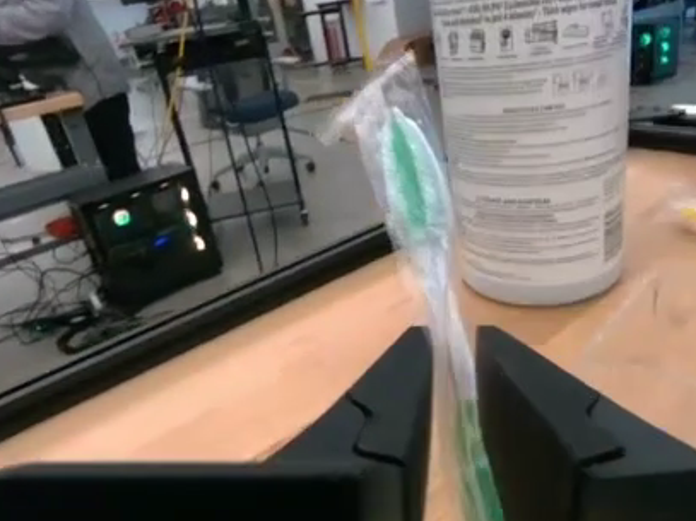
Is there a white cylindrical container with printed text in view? Yes, a white cylindrical container covered in printed text is in view.
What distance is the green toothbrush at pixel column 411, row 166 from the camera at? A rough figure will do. 0.1 m
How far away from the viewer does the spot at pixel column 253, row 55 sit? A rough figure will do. 2.6 m
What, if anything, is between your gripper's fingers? You are holding a green and white toothbrush in a clear plastic wrapper.
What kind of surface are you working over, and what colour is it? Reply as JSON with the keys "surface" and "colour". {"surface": "tabletop", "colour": "light tan"}
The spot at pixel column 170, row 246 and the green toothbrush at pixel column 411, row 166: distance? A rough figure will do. 2.4 m
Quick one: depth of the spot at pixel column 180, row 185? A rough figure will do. 2.4 m
